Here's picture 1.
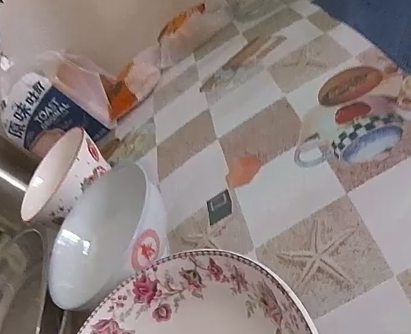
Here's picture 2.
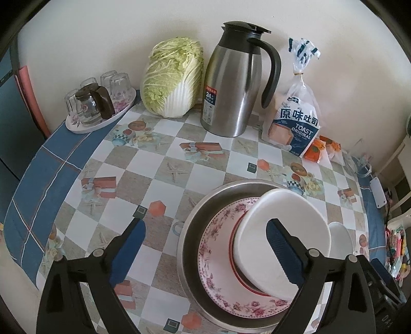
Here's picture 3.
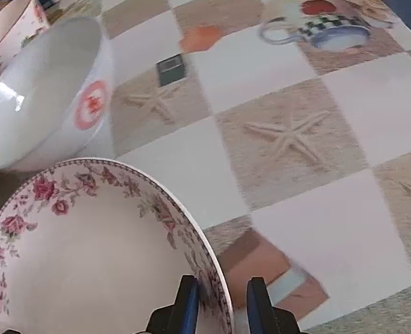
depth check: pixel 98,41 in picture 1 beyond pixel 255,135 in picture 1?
Yes
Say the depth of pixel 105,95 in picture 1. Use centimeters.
49.9 cm
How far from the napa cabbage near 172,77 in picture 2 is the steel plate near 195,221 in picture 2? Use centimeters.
28.2 cm
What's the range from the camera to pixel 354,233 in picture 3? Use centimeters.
12.0 cm
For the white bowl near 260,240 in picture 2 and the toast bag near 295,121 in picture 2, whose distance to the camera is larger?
The toast bag
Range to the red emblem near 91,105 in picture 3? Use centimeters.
14.4 cm
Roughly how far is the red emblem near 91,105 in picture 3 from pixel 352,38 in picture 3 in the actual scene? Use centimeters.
16.4 cm
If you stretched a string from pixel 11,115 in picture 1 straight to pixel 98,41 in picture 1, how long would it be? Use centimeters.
18.9 cm
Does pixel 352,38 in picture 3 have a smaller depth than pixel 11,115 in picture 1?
Yes
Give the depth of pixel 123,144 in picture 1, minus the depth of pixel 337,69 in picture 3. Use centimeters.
28.9 cm
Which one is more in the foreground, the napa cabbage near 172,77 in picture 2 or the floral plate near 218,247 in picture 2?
The floral plate
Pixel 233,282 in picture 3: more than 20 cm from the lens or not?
No
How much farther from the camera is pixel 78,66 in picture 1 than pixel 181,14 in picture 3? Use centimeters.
26.6 cm
